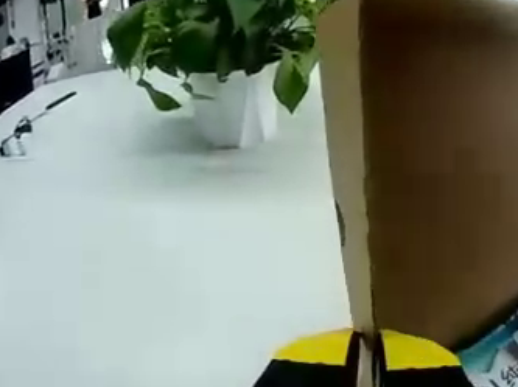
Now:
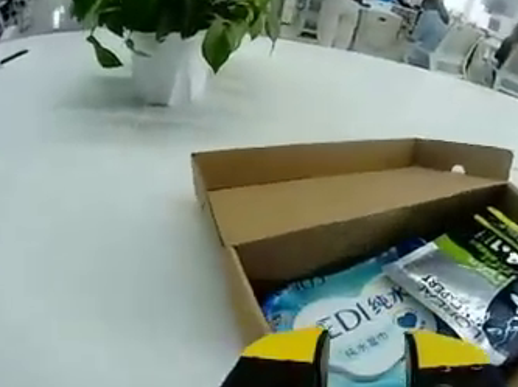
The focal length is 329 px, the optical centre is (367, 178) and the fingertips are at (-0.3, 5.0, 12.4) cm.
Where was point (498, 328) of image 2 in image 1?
out of view
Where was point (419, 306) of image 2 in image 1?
out of view
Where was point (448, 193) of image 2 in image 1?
out of view
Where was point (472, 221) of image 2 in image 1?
out of view
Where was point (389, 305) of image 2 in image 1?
out of view
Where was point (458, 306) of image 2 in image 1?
out of view
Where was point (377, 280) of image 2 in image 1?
[508, 350]
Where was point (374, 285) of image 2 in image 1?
[505, 355]
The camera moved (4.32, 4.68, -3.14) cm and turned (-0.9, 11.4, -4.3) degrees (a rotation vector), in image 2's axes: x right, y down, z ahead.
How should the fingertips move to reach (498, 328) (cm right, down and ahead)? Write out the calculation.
Match in image 1: out of view, so can't triangulate
Depth ≈ 20.3 cm
Right of the camera ≈ 9.3 cm
Down from the camera ≈ 10.7 cm
Offset = (right, down, depth) - fingertips = (9.3, 10.7, 20.3) - (-0.3, 5.0, 12.4) = (9.6, 5.7, 7.9) cm
Between the fingers? no
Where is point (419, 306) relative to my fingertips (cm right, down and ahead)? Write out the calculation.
Match in image 1: out of view, so can't triangulate
Depth ≈ 23.1 cm
Right of the camera ≈ 3.9 cm
Down from the camera ≈ 9.7 cm
Offset = (right, down, depth) - fingertips = (3.9, 9.7, 23.1) - (-0.3, 5.0, 12.4) = (4.2, 4.7, 10.7) cm
Between the fingers? no
